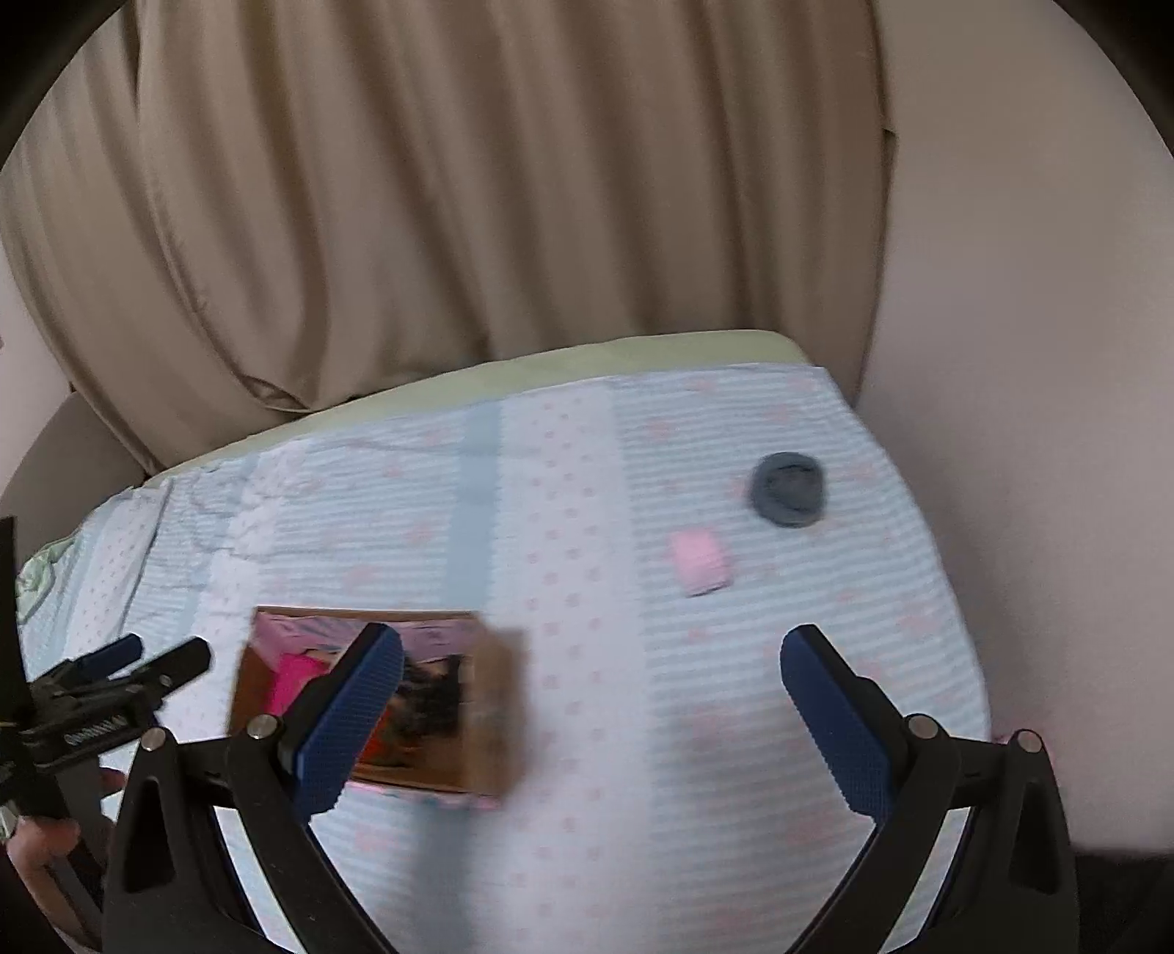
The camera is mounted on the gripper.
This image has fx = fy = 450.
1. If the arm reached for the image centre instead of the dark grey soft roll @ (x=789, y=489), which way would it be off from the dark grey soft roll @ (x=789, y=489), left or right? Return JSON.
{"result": "left"}
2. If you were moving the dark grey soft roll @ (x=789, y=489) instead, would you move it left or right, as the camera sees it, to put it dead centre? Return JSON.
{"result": "left"}
